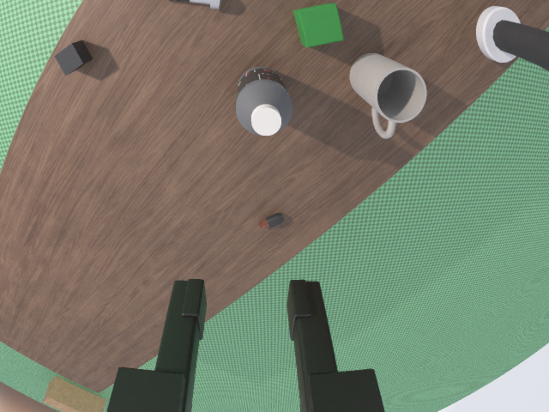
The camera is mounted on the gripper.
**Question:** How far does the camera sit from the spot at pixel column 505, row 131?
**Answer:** approximately 140.2 cm

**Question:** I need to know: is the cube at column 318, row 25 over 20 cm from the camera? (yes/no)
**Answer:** yes

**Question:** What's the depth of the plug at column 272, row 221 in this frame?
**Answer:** approximately 55.5 cm

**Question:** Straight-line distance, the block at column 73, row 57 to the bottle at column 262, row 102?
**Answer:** approximately 26.9 cm

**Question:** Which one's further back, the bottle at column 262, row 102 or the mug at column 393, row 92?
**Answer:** the mug

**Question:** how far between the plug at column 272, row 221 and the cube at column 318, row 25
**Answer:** approximately 31.4 cm

